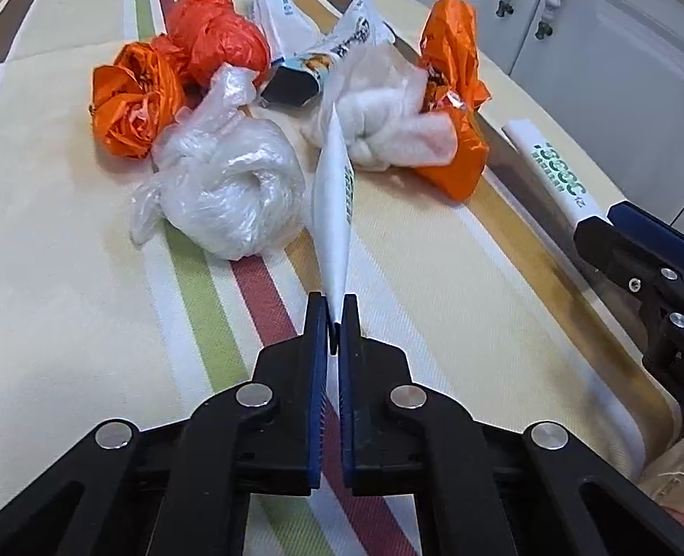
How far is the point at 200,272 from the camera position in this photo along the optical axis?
0.499 feet

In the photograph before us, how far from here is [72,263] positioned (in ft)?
0.465

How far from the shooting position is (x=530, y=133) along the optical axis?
19.4cm

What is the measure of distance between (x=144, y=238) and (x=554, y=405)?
15.9 cm

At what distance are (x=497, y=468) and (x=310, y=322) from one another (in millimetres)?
56

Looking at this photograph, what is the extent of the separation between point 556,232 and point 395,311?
0.326ft

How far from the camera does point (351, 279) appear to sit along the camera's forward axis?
0.163 meters

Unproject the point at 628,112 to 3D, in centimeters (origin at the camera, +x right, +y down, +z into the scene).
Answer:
(38.6, -20.3, 48.2)

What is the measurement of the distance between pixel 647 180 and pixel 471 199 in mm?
470

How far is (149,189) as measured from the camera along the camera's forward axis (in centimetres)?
14.9

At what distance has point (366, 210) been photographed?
185 mm

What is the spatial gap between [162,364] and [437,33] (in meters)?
0.179

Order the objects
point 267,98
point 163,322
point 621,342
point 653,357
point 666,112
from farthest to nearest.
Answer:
point 666,112 > point 267,98 > point 621,342 > point 163,322 > point 653,357

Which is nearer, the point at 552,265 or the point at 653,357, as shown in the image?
the point at 653,357

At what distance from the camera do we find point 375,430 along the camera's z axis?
0.080m

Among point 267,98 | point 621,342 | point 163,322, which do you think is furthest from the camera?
point 267,98

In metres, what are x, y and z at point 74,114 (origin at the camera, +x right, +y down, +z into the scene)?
(-0.136, -0.077, 0.187)

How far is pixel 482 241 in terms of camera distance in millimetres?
186

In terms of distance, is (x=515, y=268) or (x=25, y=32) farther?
(x=25, y=32)

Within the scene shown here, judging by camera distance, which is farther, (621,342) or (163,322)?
(621,342)

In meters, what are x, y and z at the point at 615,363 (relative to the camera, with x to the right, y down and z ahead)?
(0.111, 0.040, 0.159)

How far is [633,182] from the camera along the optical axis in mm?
519

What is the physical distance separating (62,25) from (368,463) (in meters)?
0.336
